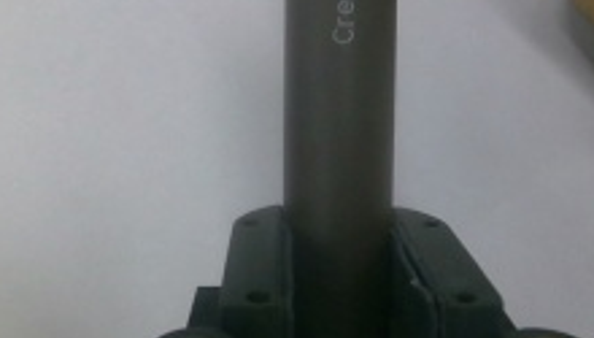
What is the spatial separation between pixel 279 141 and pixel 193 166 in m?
0.03

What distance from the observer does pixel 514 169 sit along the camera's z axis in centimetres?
17.5

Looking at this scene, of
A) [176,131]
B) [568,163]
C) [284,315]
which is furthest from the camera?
[176,131]

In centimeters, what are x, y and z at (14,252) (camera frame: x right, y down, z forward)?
(-9.2, 2.7, 18.7)

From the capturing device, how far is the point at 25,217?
0.19 m

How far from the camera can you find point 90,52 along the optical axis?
8.33 inches

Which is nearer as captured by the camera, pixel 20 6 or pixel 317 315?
pixel 317 315

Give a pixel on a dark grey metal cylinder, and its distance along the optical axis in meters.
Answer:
(338, 98), 0.078 meters

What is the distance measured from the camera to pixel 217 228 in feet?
0.59

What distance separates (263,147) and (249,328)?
122mm

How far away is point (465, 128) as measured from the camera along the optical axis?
182mm

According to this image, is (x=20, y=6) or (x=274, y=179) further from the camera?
(x=20, y=6)

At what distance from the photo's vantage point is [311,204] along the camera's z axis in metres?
0.08

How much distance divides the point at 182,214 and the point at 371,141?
0.377 ft

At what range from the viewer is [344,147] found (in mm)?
79

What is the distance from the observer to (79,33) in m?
0.21

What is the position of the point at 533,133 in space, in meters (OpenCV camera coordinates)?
(0.070, -0.010, 0.178)

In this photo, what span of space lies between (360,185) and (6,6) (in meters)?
0.20
